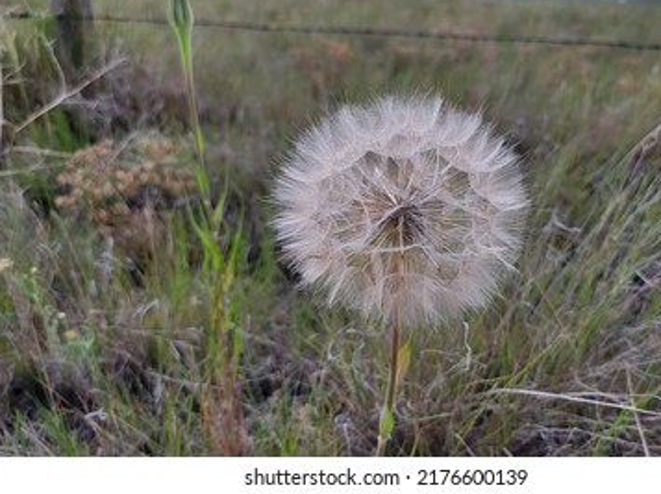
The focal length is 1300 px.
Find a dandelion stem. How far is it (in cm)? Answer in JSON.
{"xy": [389, 389], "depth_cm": 44.7}
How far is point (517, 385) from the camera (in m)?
0.567
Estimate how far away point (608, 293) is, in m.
0.588
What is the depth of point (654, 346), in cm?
57.2
